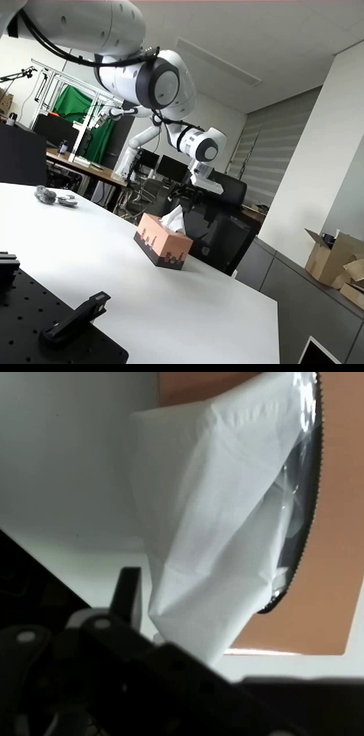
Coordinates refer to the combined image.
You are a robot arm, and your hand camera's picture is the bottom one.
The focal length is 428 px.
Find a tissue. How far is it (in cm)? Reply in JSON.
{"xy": [217, 494], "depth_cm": 18.3}
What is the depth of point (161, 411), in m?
0.191
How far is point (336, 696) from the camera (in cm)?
9.1
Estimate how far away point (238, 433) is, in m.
0.184
